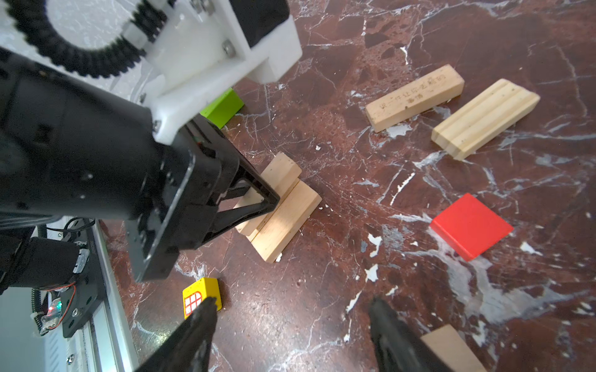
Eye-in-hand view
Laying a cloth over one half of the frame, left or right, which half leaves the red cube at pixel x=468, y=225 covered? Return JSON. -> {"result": "right"}
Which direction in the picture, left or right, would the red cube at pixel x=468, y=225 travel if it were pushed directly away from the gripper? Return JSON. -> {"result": "right"}
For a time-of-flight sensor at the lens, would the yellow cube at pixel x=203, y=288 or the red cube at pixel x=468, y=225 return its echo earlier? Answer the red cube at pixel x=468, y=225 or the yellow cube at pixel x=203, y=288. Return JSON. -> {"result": "the red cube"}
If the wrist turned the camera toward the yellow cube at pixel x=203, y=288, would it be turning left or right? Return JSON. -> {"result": "left"}
